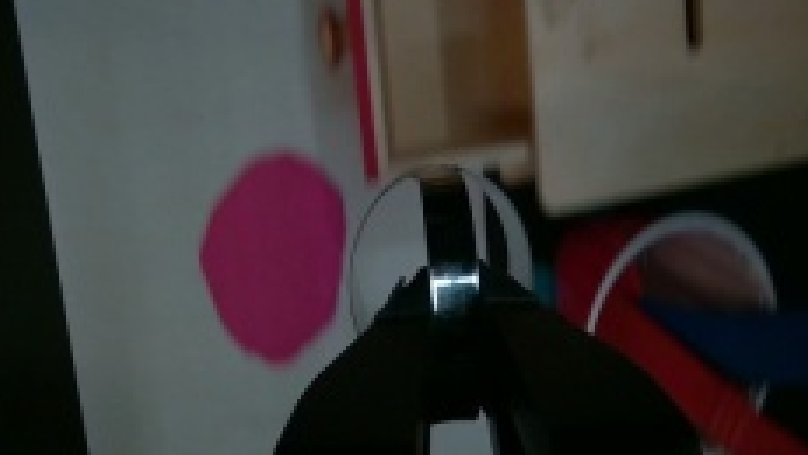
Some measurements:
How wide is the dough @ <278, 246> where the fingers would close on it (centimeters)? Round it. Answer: 9 cm
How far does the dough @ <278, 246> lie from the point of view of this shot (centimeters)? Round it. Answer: 35 cm.
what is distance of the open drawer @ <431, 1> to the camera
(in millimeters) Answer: Depth: 331 mm.
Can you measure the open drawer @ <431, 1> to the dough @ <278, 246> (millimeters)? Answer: About 149 mm apart.
